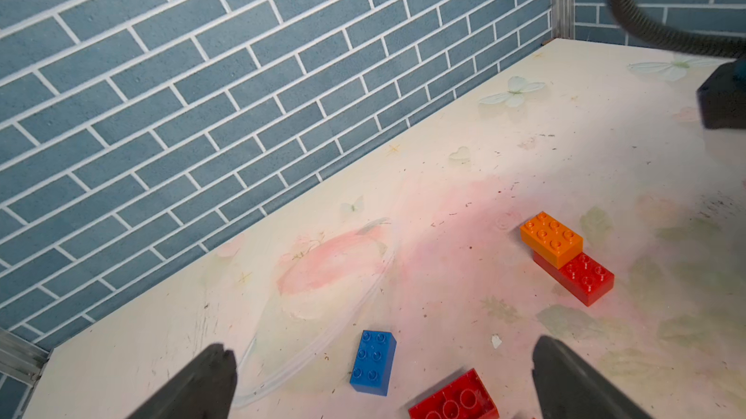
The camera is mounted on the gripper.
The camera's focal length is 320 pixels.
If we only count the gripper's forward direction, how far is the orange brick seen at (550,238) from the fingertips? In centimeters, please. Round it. It's 18cm.
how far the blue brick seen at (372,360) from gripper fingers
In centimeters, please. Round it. It measures 24cm.
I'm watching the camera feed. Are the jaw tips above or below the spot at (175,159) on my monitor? The jaw tips appear below the spot at (175,159) in the shot.
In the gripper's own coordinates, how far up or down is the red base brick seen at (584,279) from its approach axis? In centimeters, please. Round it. Move the gripper 13cm down.
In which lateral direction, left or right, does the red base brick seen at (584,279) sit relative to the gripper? Right, no doubt.
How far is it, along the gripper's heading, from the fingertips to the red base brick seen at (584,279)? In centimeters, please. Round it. Around 15cm to go.
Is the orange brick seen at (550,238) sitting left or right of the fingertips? Looks like right.
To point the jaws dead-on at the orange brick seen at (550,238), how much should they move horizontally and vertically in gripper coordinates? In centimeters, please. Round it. Shift 16cm right and 11cm down.
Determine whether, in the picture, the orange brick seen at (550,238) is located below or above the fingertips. In the picture, the orange brick seen at (550,238) is above the fingertips.
